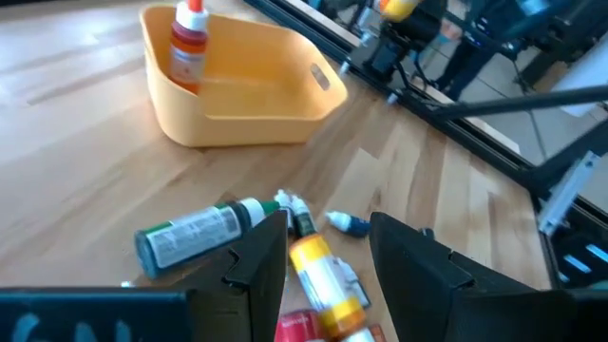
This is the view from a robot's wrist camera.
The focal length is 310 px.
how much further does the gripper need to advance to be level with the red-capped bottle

22.7 cm

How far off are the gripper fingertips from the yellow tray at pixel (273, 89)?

36.5 cm

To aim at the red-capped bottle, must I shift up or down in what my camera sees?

Up

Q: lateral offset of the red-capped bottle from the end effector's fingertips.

Left by 12.4 cm

